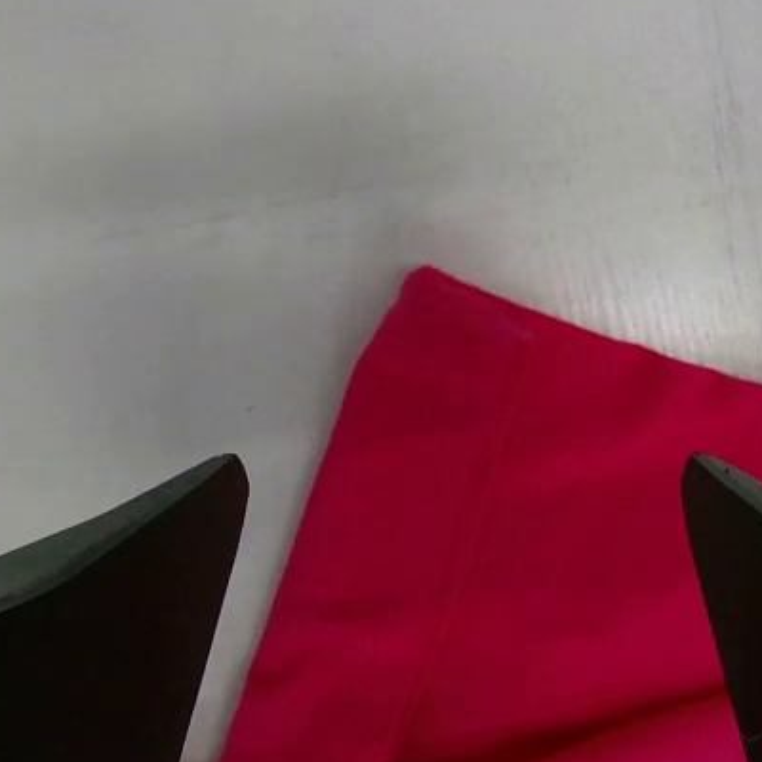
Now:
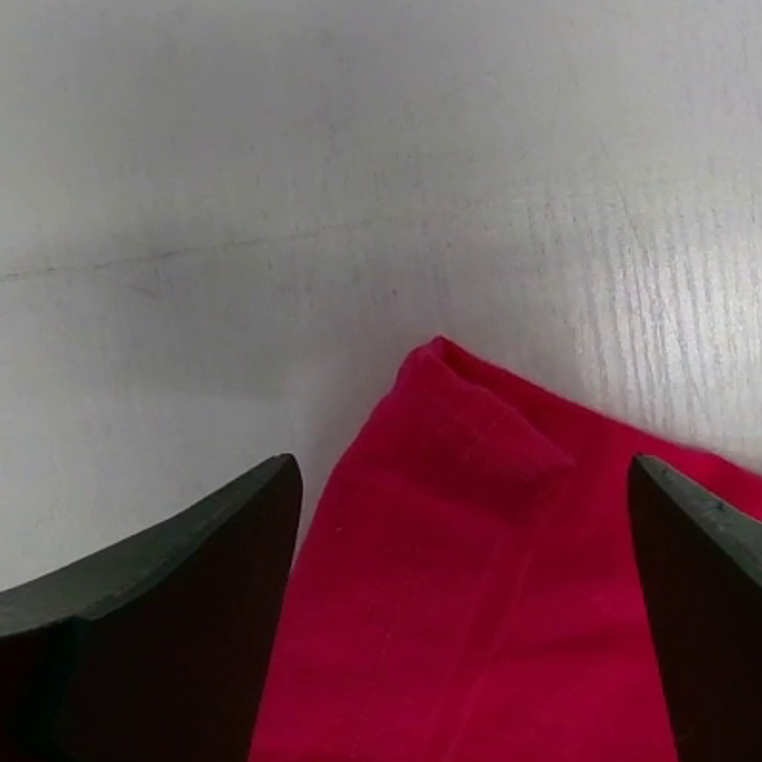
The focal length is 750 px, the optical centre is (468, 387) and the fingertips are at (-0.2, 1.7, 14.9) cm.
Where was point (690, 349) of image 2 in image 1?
[614, 265]
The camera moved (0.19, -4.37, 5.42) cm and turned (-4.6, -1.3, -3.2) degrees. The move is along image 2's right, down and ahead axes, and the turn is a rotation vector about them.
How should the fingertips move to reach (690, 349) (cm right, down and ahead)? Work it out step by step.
Same point in image 1: (614, 265)
Lens distortion: small
With the camera's turn undone = (614, 265) rotated by (4.6, 1.3, 3.2) degrees = (643, 211)
Disparity in y = 211 - 349 = -138 px
Pixels from centre = 211 - 387 = -176 px
Depth = (focal length × move down - pixels from centre × move ahead) / disparity = (750 × (-4.37) - (-176) × 5.42) / (-138) = (-3277.5 - (-953.92)) / (-138) = -2323.58 / (-138) = 16.8 cm
Right of the camera = (x - centre x) × depth / focal length = (690 - 468) × 16.8 / 750 = 5.0 cm
Down from the camera = (y - centre y) × depth / focal length = (349 - 387) × 16.8 / 750 = -0.9 cm
Offset = (right, down, depth) - fingertips = (5.0, -0.9, 16.8) - (-0.2, 1.7, 14.9) = (5.2, -2.6, 1.9) cm
If I closed now, would that point be between the fingertips? no
